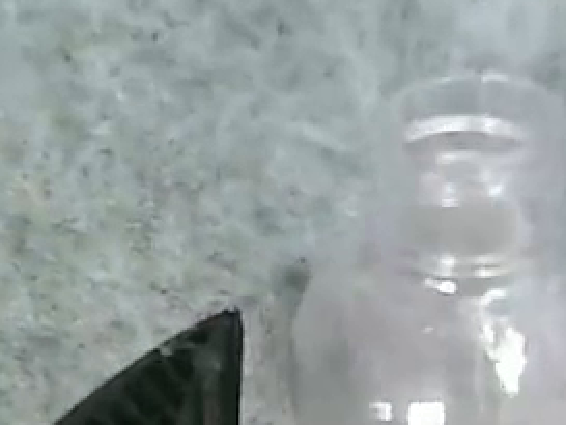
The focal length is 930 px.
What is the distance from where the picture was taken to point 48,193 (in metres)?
0.136

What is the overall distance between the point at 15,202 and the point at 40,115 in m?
0.014

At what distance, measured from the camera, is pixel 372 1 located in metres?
0.119

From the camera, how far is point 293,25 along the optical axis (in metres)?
0.121

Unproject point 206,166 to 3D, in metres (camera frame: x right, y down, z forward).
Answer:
(-0.011, -0.006, 0.132)

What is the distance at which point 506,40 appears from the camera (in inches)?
4.68

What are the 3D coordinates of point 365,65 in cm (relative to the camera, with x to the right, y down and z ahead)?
(1.1, -1.9, 12.3)

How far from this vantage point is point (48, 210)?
13.7 cm

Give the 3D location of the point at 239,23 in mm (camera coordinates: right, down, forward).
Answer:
(-6, -25, 122)

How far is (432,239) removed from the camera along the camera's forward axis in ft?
0.413

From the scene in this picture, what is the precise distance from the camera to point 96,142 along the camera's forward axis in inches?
5.19

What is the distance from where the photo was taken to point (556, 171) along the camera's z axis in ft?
0.409

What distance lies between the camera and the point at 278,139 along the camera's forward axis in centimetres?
12.9
